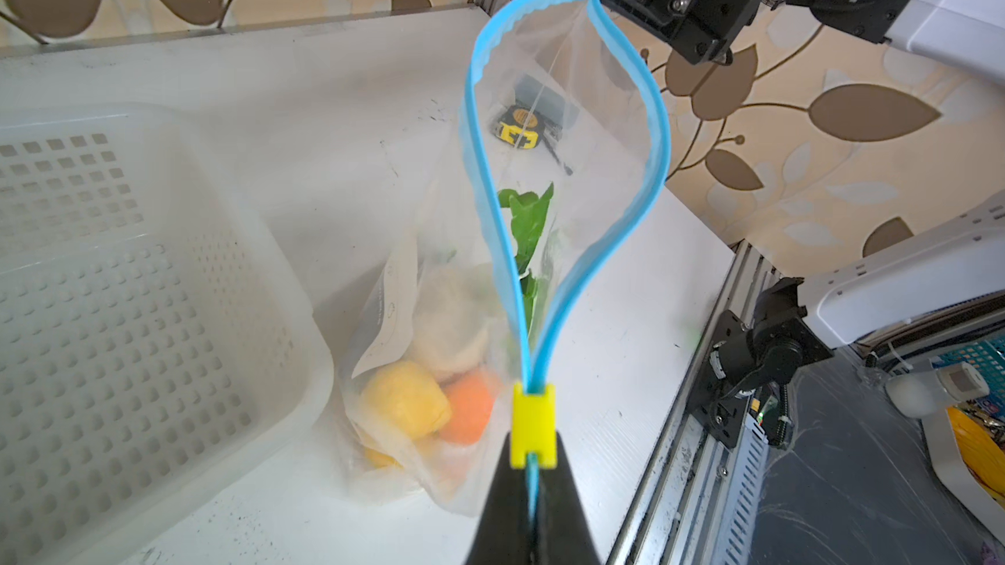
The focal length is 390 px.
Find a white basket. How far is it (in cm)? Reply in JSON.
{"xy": [156, 366], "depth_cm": 28.8}
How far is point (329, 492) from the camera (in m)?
0.29
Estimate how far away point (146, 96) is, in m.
0.41
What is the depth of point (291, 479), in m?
0.29
